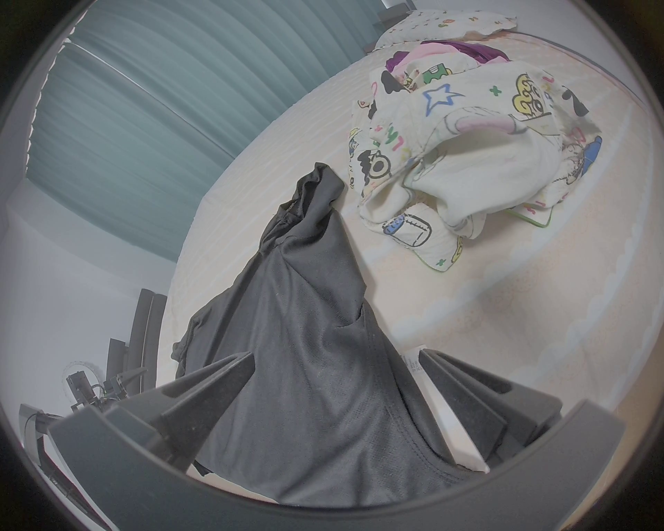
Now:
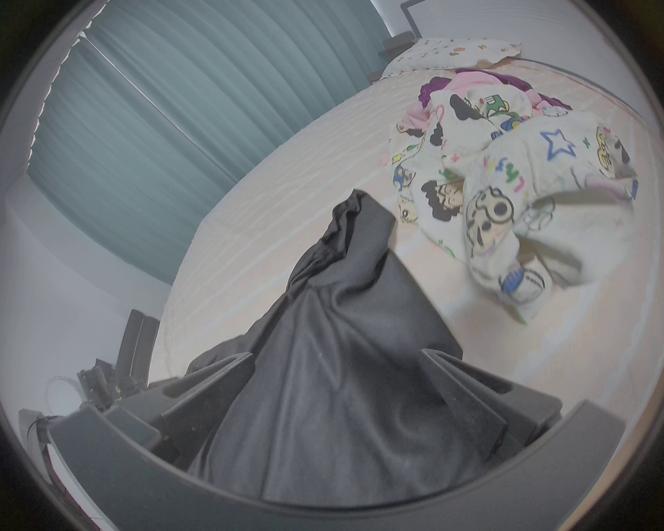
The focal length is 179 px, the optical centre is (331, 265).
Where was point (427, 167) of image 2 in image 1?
[366, 138]
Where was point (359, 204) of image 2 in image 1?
[320, 175]
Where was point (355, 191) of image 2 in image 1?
[316, 164]
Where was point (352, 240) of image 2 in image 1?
[310, 205]
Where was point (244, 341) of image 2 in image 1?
[229, 291]
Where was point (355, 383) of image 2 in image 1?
[295, 313]
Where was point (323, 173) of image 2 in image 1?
[302, 148]
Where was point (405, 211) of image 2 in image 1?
[351, 178]
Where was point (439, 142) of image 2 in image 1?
[372, 116]
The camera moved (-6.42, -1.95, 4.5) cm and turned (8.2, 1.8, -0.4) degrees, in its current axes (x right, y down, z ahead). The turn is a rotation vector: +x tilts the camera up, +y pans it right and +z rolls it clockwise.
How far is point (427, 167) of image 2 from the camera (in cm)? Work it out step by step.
Match in image 1: (366, 138)
Lens distortion: too large to triangulate
Depth by eye ≈ 15.9 cm
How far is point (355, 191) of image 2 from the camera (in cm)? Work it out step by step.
Match in image 1: (316, 164)
Lens distortion: too large to triangulate
Depth by eye ≈ 23.8 cm
